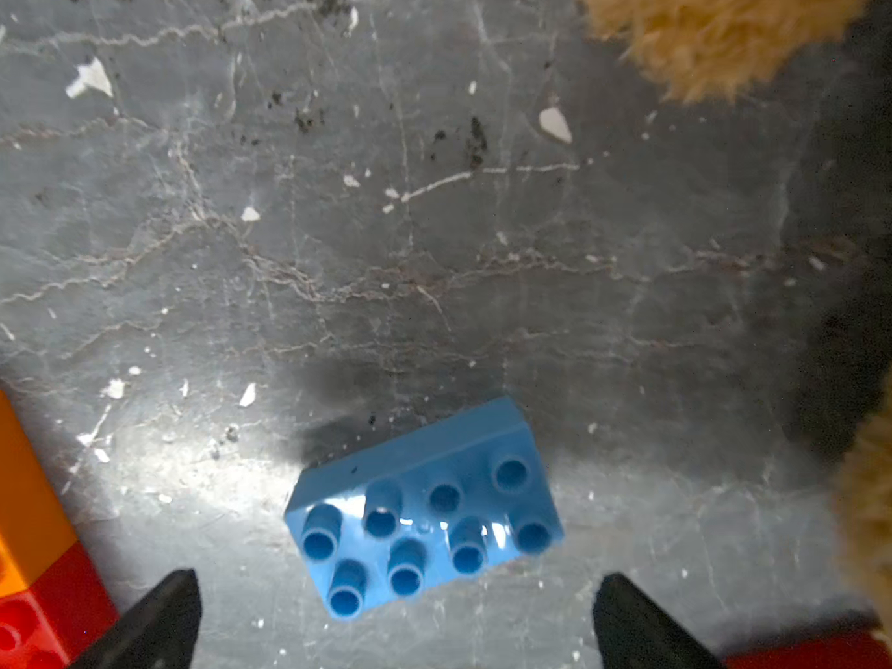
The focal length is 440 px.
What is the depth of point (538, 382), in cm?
11.9
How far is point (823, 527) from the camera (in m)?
0.128
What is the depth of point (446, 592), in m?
0.134
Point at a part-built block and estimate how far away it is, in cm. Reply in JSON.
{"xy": [7, 642], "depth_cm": 11.9}
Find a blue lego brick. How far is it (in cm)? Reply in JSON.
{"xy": [436, 503], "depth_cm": 10.2}
